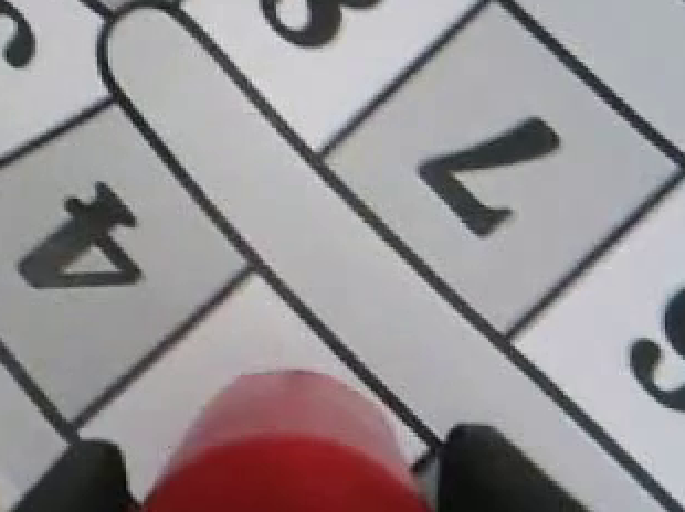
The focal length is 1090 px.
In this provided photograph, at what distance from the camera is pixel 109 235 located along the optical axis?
19.7 centimetres

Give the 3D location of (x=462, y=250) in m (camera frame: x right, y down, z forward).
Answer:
(0.021, -0.001, 0.197)

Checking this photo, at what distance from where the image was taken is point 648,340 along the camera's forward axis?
19.5 cm

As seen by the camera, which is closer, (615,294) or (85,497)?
(85,497)

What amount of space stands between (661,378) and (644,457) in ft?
0.05

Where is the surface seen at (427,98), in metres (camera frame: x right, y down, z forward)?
(0.015, -0.029, 0.201)

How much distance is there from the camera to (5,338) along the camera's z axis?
19.3 cm

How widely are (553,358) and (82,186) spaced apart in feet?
0.30

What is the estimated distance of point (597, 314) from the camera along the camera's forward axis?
0.642 ft

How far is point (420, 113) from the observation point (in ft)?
0.66

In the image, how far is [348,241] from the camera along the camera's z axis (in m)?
0.20

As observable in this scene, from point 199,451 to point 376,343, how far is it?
9.5 cm

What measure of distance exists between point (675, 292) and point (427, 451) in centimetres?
5.1

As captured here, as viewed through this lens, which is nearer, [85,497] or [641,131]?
[85,497]

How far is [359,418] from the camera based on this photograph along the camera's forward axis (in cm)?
13.1

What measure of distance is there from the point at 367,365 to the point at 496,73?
0.06m

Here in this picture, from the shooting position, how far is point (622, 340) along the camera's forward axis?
0.20 m

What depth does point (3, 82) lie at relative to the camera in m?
0.20

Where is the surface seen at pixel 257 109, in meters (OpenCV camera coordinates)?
(-0.016, -0.027, 0.201)

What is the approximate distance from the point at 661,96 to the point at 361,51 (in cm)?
5.4
